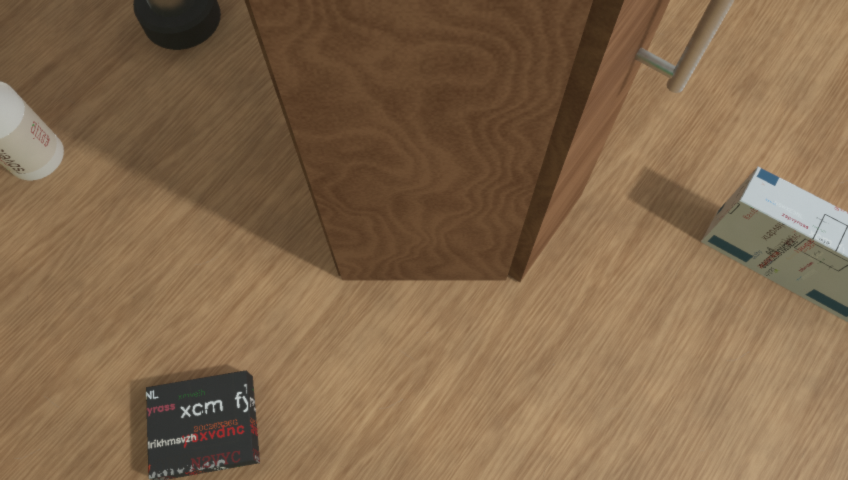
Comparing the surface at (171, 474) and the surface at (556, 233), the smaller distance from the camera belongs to the surface at (171, 474).
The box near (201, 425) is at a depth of 597mm.
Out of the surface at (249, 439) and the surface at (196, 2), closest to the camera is the surface at (249, 439).
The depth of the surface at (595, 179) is 711mm.
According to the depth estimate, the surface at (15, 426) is 624mm from the camera.
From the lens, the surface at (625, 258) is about 680mm away.
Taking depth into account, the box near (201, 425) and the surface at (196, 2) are 430mm apart.
